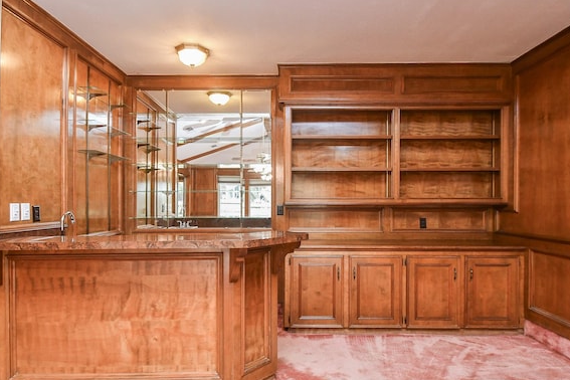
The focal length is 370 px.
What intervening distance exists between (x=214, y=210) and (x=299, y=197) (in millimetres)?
952

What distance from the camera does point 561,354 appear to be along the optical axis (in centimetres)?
287

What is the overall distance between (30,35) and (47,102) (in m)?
0.44

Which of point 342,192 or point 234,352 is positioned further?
point 342,192

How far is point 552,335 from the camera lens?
299cm

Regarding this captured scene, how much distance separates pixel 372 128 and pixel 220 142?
1.65m

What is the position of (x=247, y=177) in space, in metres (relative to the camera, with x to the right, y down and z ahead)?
(-0.40, -0.14, 4.08)

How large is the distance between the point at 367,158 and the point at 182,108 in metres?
2.11

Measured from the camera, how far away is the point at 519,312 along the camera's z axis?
10.8ft

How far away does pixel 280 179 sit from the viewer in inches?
158

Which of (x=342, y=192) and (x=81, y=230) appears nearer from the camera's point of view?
(x=81, y=230)

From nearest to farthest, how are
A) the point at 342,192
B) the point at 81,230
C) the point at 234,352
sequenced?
the point at 234,352 < the point at 81,230 < the point at 342,192

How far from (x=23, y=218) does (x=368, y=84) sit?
3077 millimetres

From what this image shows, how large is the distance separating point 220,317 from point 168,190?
223 centimetres

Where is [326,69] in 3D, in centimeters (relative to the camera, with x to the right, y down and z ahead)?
(41, -119, 369)

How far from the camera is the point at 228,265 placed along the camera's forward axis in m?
2.19

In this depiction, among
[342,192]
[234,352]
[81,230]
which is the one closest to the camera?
[234,352]

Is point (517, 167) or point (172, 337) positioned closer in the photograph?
point (172, 337)

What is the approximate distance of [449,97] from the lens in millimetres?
3602

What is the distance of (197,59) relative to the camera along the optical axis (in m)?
3.28

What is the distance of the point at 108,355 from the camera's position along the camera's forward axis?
2225mm

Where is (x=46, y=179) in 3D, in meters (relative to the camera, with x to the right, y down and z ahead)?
(-1.73, -0.08, 2.75)

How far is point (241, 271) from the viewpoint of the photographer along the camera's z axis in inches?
88.1
